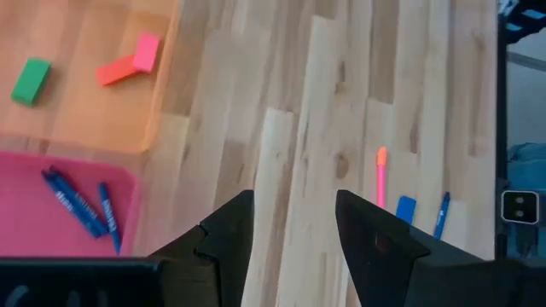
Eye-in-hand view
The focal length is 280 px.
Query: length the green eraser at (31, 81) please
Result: 5.0cm
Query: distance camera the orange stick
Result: 30.0cm
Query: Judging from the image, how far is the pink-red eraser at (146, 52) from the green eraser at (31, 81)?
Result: 11.5cm
